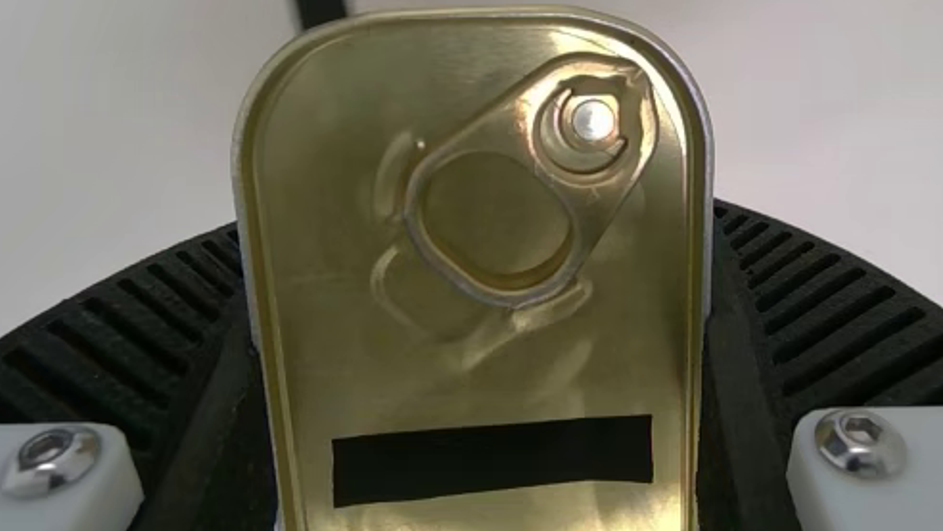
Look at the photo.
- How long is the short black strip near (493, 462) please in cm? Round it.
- 4 cm.
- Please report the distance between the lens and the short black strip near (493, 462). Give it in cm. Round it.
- 9 cm.
